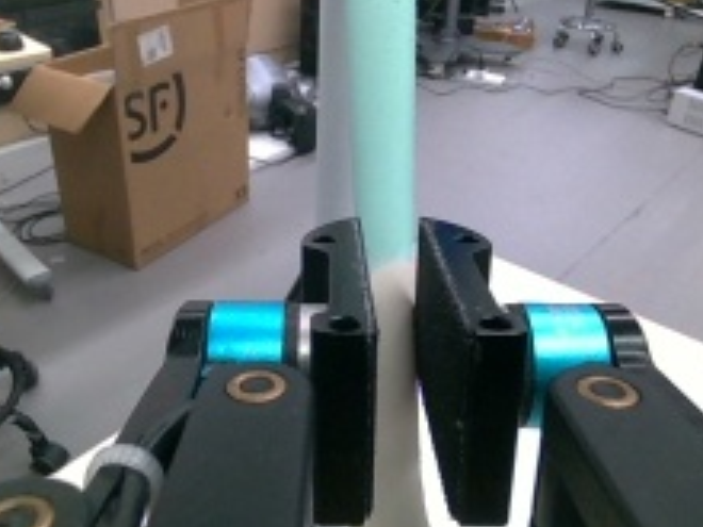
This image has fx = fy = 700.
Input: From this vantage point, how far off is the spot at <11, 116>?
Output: roughly 253.9 cm
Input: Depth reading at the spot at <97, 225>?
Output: roughly 188.9 cm
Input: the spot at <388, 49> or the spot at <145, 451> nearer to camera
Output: the spot at <145, 451>
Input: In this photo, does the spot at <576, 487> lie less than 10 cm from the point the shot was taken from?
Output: yes
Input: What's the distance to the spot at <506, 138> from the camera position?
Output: roughly 288.5 cm
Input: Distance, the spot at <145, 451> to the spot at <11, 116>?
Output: roughly 283.5 cm
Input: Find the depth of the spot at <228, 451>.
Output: roughly 6.1 cm
